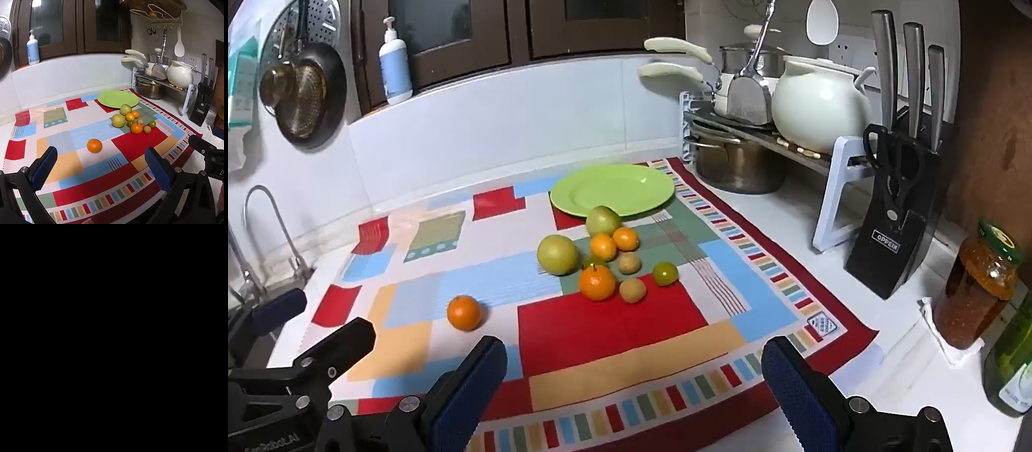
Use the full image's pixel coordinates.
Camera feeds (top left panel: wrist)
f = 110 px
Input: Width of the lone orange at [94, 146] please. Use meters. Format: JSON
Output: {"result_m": 0.043}
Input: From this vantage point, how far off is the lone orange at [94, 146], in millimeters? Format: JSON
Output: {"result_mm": 278}
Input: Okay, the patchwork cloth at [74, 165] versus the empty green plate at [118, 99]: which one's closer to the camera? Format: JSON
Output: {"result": "patchwork cloth"}
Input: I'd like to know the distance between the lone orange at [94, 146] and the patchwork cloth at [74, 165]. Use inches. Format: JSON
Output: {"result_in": 3.0}
